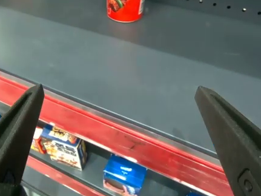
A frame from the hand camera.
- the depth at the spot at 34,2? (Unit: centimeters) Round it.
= 39
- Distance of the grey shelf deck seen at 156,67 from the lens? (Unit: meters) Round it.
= 0.32
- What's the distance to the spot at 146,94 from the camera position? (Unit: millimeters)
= 283
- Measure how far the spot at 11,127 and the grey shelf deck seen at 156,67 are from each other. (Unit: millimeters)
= 260
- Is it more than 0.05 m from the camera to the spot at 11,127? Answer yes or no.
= yes
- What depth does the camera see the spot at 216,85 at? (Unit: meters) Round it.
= 0.31
